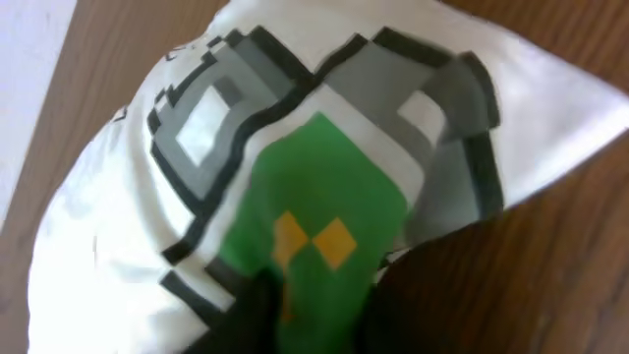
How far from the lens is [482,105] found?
8.1 cm

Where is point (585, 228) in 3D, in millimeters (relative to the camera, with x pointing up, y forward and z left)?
(-14, 83, -72)

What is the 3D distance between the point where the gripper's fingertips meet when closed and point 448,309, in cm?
4.3

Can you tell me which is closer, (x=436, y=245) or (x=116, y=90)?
(x=436, y=245)

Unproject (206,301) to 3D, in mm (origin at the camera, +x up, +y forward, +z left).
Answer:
(-34, 86, 28)

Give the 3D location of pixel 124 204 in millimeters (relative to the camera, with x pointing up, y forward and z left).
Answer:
(-9, 105, 62)

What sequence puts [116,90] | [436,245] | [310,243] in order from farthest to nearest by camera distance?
[116,90] > [436,245] > [310,243]

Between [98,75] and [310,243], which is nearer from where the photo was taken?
[310,243]

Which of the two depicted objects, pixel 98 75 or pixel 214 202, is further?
pixel 98 75

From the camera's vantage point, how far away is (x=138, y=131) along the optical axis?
0.112 meters

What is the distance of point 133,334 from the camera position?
0.094 m

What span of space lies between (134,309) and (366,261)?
7.2 centimetres

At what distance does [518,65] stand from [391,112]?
0.036 meters

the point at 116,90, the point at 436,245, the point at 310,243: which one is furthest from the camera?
the point at 116,90

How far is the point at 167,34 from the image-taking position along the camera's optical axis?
0.721ft

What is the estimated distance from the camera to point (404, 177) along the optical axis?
2.95 inches

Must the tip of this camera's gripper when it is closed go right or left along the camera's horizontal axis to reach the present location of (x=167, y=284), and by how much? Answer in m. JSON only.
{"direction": "left", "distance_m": 0.042}

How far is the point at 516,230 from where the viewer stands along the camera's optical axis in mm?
91

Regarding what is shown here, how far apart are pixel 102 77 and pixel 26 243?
19.5cm

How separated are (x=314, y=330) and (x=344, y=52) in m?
0.073

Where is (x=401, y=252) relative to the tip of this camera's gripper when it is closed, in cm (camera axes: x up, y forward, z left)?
(0.9, 1.1, -3.0)

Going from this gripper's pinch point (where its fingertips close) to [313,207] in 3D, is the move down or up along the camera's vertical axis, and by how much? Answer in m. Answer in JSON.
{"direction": "up", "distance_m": 0.027}

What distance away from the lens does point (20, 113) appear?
0.343 meters

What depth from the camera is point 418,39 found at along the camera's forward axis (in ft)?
0.284

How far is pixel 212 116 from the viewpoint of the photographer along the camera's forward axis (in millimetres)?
99

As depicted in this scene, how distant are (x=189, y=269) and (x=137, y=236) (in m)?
0.023
